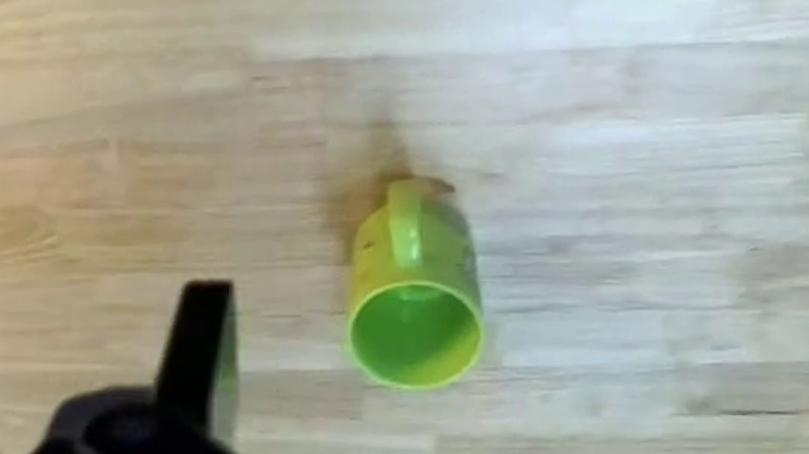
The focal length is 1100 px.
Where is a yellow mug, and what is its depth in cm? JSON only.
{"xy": [414, 333], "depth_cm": 72.8}
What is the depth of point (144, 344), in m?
0.81
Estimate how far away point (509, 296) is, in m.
0.77
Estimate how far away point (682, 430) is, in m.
0.83
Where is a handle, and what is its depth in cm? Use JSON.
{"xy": [407, 191], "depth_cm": 69.9}
